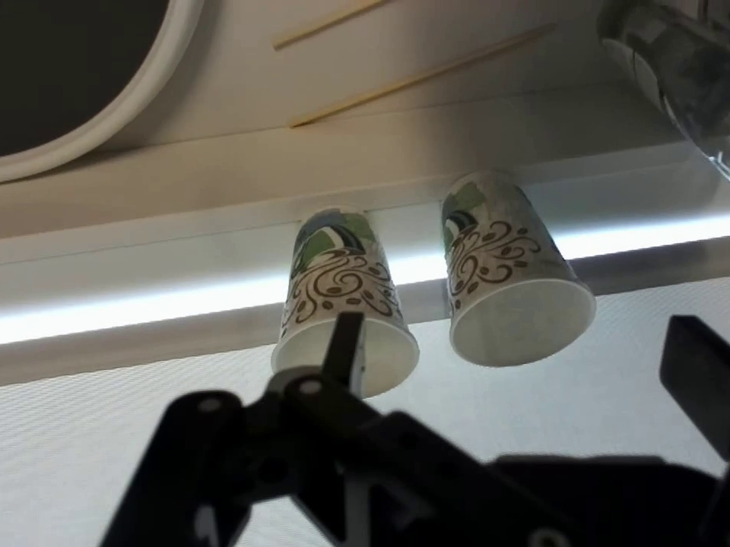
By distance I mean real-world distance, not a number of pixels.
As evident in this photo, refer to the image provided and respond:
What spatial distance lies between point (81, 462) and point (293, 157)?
25.6cm

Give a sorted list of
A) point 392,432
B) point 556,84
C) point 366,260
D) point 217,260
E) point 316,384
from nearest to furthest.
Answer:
point 392,432
point 316,384
point 366,260
point 217,260
point 556,84

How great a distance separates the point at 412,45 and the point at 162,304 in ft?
0.900

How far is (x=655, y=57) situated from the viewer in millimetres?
349

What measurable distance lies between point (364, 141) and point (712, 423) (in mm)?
342

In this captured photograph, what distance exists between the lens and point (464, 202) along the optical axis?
0.363 meters

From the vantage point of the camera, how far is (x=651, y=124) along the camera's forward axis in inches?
15.58

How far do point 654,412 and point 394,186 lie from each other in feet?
0.732

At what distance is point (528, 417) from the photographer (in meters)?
0.346

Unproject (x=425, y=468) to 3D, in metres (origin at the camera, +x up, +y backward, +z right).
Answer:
(-0.030, -0.084, 0.009)

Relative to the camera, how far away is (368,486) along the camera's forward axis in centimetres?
9.3

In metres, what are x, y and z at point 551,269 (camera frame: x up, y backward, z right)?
(0.002, -0.302, 0.103)

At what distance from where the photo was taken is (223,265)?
16.53 inches

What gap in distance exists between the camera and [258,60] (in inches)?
16.54

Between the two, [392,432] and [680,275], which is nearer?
[392,432]

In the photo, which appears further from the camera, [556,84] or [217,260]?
[556,84]

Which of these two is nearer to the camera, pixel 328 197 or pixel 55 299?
pixel 328 197

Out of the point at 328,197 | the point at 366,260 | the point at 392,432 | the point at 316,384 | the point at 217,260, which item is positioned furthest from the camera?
the point at 217,260

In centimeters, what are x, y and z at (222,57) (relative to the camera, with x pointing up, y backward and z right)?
(15.8, -41.7, -10.3)

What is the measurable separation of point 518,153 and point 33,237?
0.336 m

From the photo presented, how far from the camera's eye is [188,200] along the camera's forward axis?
39.7 centimetres

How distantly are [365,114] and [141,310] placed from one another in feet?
0.766

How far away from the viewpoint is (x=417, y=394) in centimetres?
36.8
